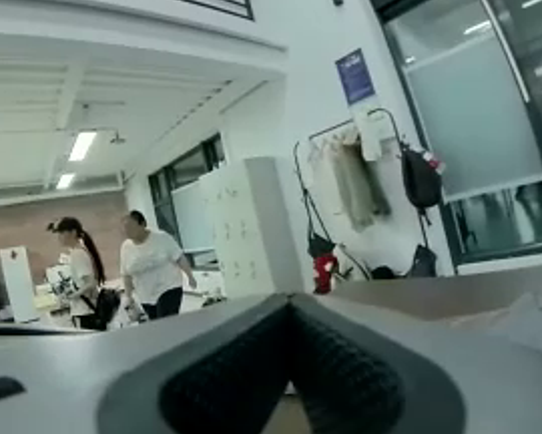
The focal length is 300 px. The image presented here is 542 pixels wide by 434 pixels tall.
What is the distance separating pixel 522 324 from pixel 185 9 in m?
2.708

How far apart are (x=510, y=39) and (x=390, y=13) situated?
111.9 cm

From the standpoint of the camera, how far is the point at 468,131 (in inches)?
83.31

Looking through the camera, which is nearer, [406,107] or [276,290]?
[406,107]

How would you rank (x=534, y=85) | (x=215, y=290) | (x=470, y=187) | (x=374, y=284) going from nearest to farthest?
(x=374, y=284)
(x=534, y=85)
(x=470, y=187)
(x=215, y=290)

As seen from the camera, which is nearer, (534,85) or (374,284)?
(374,284)

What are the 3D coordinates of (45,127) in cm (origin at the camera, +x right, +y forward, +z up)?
(-280.7, 316.8, 96.5)

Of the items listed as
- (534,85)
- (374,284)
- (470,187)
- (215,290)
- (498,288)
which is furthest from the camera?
(215,290)

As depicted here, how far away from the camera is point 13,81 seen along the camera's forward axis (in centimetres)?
209.5

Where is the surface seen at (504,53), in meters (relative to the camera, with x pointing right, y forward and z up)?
(1.764, 1.668, 1.144)

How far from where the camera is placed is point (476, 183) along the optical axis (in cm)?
218.3

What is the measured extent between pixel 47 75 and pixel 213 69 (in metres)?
1.545

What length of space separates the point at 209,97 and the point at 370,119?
2.436 meters

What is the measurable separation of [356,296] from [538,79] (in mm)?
2236

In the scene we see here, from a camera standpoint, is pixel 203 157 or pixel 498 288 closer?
pixel 498 288

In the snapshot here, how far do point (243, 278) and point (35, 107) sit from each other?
2934 mm

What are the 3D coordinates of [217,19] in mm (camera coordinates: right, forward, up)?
(-495, 2264, 1701)

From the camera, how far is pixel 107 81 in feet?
8.764

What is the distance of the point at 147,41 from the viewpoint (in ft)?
6.241

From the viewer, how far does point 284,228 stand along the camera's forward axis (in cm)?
327.2

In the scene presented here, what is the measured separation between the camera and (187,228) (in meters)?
5.861

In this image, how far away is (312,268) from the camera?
3255mm

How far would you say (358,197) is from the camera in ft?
7.038
